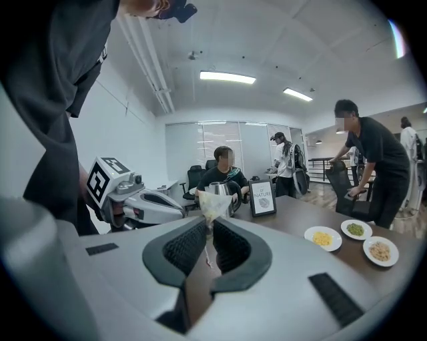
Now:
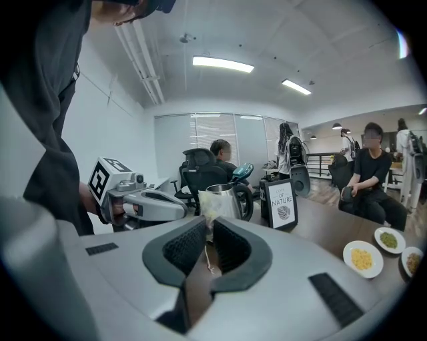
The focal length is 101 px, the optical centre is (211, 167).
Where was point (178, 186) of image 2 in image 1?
[186, 188]
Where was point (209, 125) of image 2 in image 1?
[216, 132]
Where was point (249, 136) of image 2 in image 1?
[253, 143]
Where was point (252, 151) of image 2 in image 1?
[256, 157]
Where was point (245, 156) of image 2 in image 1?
[250, 160]
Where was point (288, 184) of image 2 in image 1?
[268, 182]
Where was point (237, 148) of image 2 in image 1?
[242, 153]
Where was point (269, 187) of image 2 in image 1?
[252, 184]
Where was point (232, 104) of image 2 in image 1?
[237, 112]
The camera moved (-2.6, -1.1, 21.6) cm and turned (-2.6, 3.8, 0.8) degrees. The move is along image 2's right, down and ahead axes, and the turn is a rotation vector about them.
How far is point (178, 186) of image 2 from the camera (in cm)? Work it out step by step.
Same point in image 1: (186, 188)
Lens distortion: small
With the camera's turn undone = (186, 188) rotated by (2.6, -3.8, -0.8) degrees = (179, 184)
Shift in y = 184 - 186 = -2 px, too small to triangulate
Estimated depth: about 255.9 cm
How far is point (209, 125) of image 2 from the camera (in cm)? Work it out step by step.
Same point in image 1: (216, 132)
Lens distortion: small
With the camera's turn undone = (216, 132) rotated by (2.6, -3.8, -0.8) degrees = (209, 127)
Shift in y = 127 - 125 = 2 px, too small to triangulate
Estimated depth: about 268.3 cm
